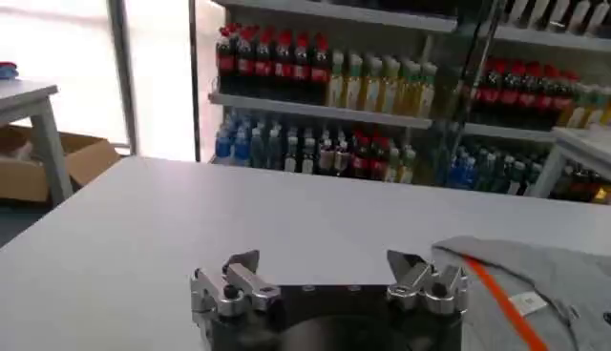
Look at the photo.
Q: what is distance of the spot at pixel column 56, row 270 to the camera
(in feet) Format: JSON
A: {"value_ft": 1.0}
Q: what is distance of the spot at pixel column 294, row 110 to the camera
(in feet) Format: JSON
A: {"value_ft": 4.0}
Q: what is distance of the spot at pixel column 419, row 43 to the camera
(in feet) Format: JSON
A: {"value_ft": 4.9}
